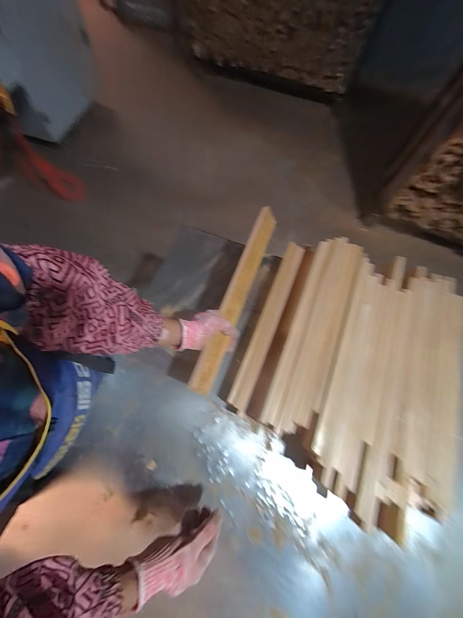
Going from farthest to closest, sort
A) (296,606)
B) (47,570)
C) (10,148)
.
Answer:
(10,148), (296,606), (47,570)

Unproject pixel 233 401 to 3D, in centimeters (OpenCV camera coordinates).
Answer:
(0.5, 21.4, 52.4)

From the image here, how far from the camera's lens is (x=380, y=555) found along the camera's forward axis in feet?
1.538

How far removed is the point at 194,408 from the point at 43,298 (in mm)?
424

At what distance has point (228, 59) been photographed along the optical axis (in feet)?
5.286

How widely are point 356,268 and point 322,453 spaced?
17.40 inches

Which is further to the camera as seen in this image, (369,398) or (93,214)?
(93,214)

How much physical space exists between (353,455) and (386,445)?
70mm

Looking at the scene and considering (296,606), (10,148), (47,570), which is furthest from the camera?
(10,148)

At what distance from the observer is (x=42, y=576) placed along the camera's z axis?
27.6 centimetres

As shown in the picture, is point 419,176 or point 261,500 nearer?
point 261,500

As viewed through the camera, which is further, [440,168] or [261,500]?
[440,168]

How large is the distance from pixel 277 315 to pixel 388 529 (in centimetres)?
49.6

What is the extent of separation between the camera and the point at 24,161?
1.301m

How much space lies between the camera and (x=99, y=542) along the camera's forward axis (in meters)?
0.449

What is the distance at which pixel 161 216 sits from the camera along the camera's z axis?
158.6 centimetres

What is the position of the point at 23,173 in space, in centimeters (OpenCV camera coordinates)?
(-121.7, -79.5, 133.0)

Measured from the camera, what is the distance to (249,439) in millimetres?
546

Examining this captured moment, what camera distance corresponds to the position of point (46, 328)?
0.864ft

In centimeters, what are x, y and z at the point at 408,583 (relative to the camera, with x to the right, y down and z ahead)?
(35.0, 54.3, 44.9)

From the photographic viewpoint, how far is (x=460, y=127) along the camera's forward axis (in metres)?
1.056

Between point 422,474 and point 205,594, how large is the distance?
475 mm

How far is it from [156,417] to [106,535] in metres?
0.227
